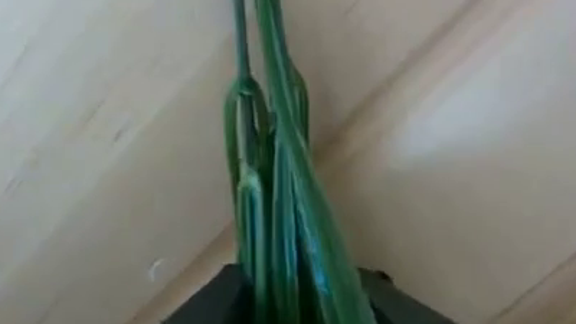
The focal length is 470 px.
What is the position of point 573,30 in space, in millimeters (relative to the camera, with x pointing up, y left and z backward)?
(23, -51, -90)

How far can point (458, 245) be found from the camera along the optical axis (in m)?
0.09

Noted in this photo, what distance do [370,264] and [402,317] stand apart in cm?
1.9

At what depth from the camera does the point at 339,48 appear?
0.304 feet

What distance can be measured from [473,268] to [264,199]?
44 millimetres

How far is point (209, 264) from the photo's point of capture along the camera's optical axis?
9.8 centimetres

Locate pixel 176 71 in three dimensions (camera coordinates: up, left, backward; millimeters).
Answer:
(18, 23, -95)

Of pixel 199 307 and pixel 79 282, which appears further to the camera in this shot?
pixel 79 282

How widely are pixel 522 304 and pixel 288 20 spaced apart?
7.2 cm

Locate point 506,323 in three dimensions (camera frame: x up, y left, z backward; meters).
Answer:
(-0.032, -0.044, -0.094)

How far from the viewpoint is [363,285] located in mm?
89

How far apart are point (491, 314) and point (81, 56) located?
0.325 feet

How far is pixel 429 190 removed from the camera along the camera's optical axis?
93 mm

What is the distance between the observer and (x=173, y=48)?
9.5cm

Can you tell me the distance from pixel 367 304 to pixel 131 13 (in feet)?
0.24

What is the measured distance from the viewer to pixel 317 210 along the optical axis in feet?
0.27

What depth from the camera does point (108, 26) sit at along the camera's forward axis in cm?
9.5

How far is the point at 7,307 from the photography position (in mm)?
102

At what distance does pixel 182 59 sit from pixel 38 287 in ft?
0.20
